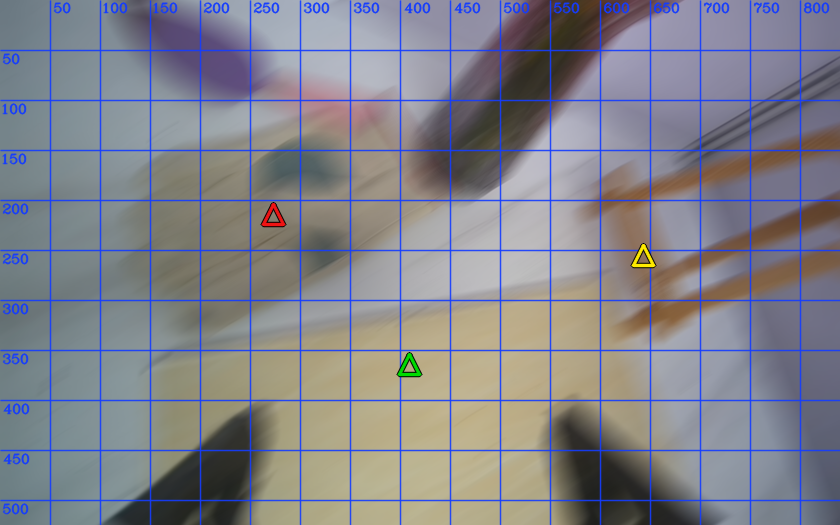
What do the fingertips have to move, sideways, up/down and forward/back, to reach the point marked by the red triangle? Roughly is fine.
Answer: left: 11 centimetres, up: 1 centimetre, forward: 16 centimetres
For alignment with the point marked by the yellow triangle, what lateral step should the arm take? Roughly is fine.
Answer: right: 27 centimetres
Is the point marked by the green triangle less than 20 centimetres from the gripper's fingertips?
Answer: yes
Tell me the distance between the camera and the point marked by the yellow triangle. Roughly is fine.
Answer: ~34 centimetres
